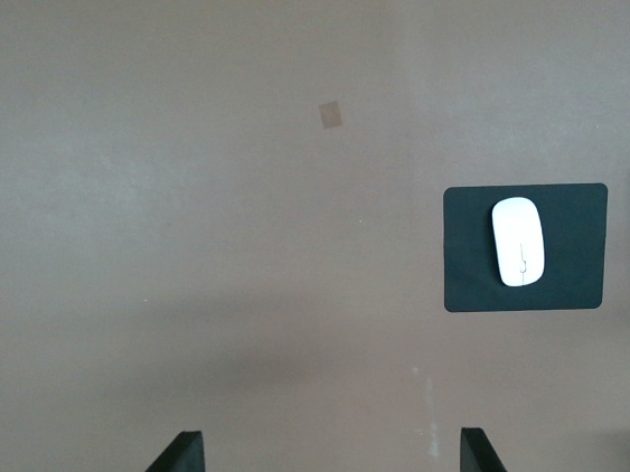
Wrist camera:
**Question:** how wide would u say the mouse at (516, 217) is
**Answer:** About 57 mm

**Question:** Along whichever side is longest, how long is the mouse at (516, 217)?
**Answer:** About 111 mm

**Question:** What's the camera depth reading for the mouse at (516, 217)?
**Answer:** About 538 mm

